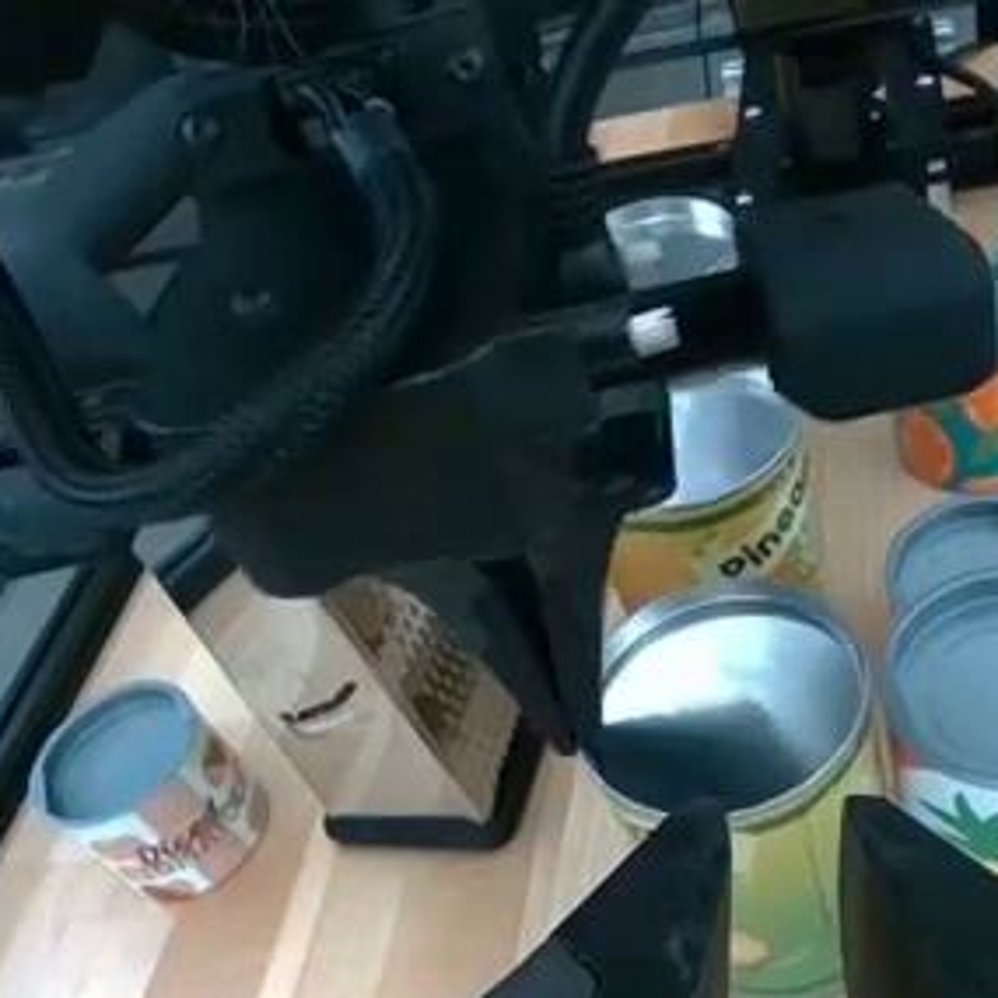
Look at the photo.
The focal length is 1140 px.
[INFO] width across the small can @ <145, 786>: 8.1 centimetres
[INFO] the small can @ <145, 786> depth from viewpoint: 40.6 centimetres
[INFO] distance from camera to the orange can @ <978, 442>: 39.8 centimetres
